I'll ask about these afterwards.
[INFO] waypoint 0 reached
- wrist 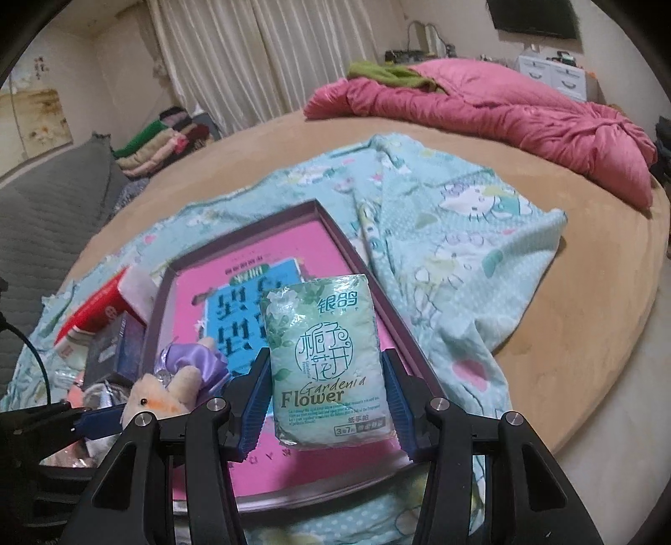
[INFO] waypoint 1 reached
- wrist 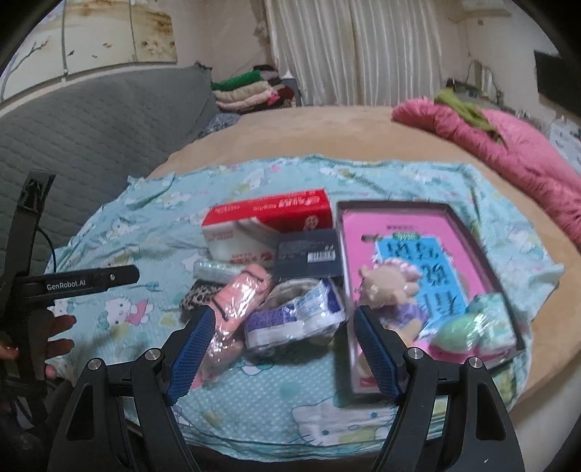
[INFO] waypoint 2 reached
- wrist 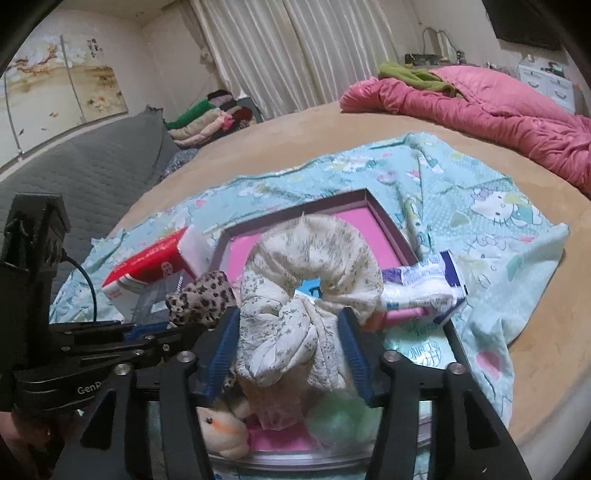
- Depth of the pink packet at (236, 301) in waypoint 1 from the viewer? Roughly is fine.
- 22 centimetres.
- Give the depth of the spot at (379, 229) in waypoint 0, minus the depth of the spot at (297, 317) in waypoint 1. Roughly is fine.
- 5 centimetres.
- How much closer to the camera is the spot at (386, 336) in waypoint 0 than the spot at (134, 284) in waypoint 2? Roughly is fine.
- 6 centimetres.
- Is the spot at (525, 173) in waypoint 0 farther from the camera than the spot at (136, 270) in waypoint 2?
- Yes.
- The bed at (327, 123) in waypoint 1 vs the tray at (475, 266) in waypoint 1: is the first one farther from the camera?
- Yes.
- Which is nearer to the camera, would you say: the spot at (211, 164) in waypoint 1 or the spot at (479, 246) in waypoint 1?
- The spot at (479, 246) in waypoint 1.
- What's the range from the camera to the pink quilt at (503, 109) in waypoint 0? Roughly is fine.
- 37 centimetres.
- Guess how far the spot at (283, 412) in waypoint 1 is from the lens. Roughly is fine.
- 17 centimetres.
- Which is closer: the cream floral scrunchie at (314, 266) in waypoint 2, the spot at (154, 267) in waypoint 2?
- The cream floral scrunchie at (314, 266) in waypoint 2.
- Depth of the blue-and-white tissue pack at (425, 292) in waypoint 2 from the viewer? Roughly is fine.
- 13 centimetres.
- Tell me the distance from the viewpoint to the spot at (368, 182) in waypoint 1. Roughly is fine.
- 47 centimetres.
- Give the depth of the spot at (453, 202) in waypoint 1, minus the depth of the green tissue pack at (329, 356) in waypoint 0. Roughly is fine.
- 28 centimetres.
